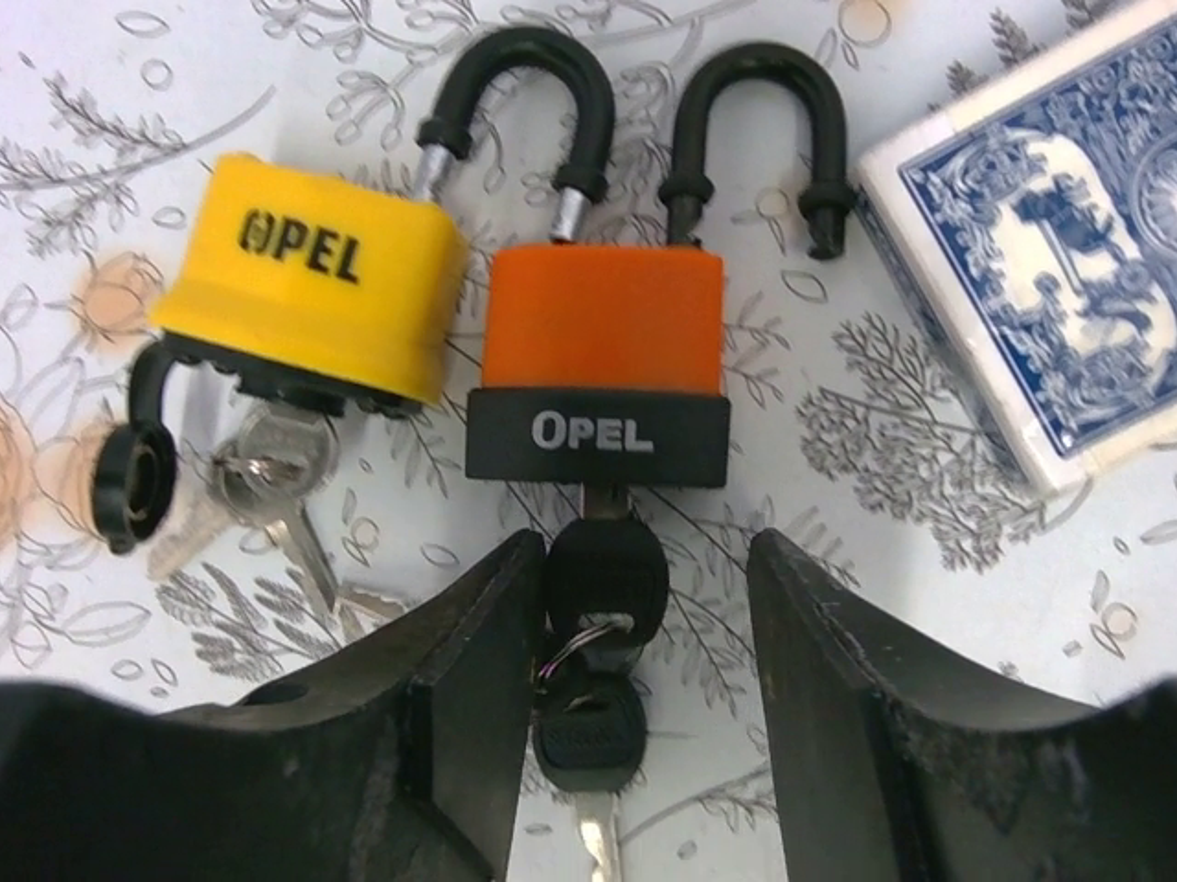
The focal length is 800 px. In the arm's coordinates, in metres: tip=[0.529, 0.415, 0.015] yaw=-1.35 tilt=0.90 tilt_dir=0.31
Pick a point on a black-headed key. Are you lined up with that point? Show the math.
Black-headed key: at (607, 574)
Going straight down, the gripper lands at: (647, 547)
Error right in the picture ≈ -0.005 m
Error up in the picture ≈ -0.003 m
Picture right, in the arm's axes = (cos(yaw), sin(yaw)) = (cos(-1.35), sin(-1.35)) = (0.219, -0.976)
Picture up, in the arm's axes = (-sin(yaw), cos(yaw)) = (0.976, 0.219)
Move = error right · picture right + error up · picture up = -0.005 · (0.219, -0.976) + (-0.003) · (0.976, 0.219) = (-0.004, 0.004) m
Target = tip + move = (0.529, 0.415) + (-0.004, 0.004) = (0.525, 0.419) m
Distance to move = √((-0.004)² + 0.004²) = 0.006 m
Lined up (within 0.02 m)? 0.006 < 0.02, so yes
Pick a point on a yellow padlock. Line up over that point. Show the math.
Yellow padlock: at (308, 278)
Going straight down, the gripper lands at: (647, 547)
Error right in the picture ≈ -0.054 m
Error up in the picture ≈ 0.048 m
Picture right, in the arm's axes = (cos(yaw), sin(yaw)) = (cos(-1.35), sin(-1.35)) = (0.219, -0.976)
Picture up, in the arm's axes = (-sin(yaw), cos(yaw)) = (0.976, 0.219)
Move = error right · picture right + error up · picture up = -0.054 · (0.219, -0.976) + 0.048 · (0.976, 0.219) = (0.035, 0.063) m
Target = tip + move = (0.529, 0.415) + (0.035, 0.063) = (0.564, 0.478) m
Distance to move = √(0.035² + 0.063²) = 0.072 m
Lined up before moving (within 0.02 m)? 0.072 ≥ 0.02, so no
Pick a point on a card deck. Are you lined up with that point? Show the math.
Card deck: at (1152, 203)
Going straight down, the gripper lands at: (647, 547)
Error right in the picture ≈ 0.084 m
Error up in the picture ≈ 0.057 m
Picture right, in the arm's axes = (cos(yaw), sin(yaw)) = (cos(-1.35), sin(-1.35)) = (0.219, -0.976)
Picture up, in the arm's axes = (-sin(yaw), cos(yaw)) = (0.976, 0.219)
Move = error right · picture right + error up · picture up = 0.084 · (0.219, -0.976) + 0.057 · (0.976, 0.219) = (0.074, -0.070) m
Target = tip + move = (0.529, 0.415) + (0.074, -0.070) = (0.603, 0.345) m
Distance to move = √(0.074² + (-0.070)²) = 0.102 m
Lined up (within 0.02 m)? 0.102 ≥ 0.02, so no
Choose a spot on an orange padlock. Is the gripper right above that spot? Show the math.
Orange padlock: at (604, 350)
Going straight down, the gripper lands at: (647, 547)
Error right in the picture ≈ -0.004 m
Error up in the picture ≈ 0.035 m
Picture right, in the arm's axes = (cos(yaw), sin(yaw)) = (cos(-1.35), sin(-1.35)) = (0.219, -0.976)
Picture up, in the arm's axes = (-sin(yaw), cos(yaw)) = (0.976, 0.219)
Move = error right · picture right + error up · picture up = -0.004 · (0.219, -0.976) + 0.035 · (0.976, 0.219) = (0.033, 0.012) m
Target = tip + move = (0.529, 0.415) + (0.033, 0.012) = (0.562, 0.427) m
Distance to move = √(0.033² + 0.012²) = 0.035 m
Lined up (within 0.02 m)? 0.035 ≥ 0.02, so no
